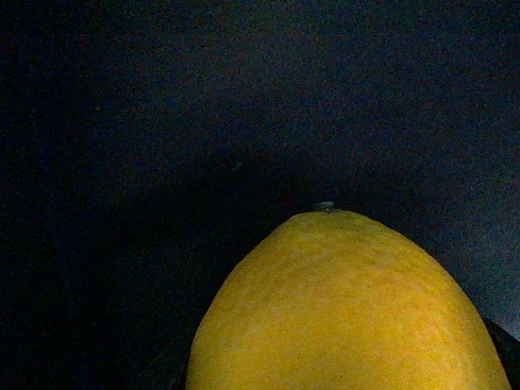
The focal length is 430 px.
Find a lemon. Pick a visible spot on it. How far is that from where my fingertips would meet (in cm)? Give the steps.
Where the fingertips would meet: at (342, 333), depth ≈ 10.0 cm
Lemon: at (341, 350), depth ≈ 6.4 cm
Ahead = object depth − fingertip depth = 6.4 − 10.0 = -3.6 cm
Right of the fingertips ≈ -0.3 cm
Down from the fingertips ≈ -0.6 cm
Total distance = √(ahead² + right² + down²) = √((-3.6)² + (-0.3)² + (-0.6)²) = 3.7 cm
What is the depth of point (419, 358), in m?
0.064
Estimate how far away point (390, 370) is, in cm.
6.3
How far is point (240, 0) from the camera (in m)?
0.126
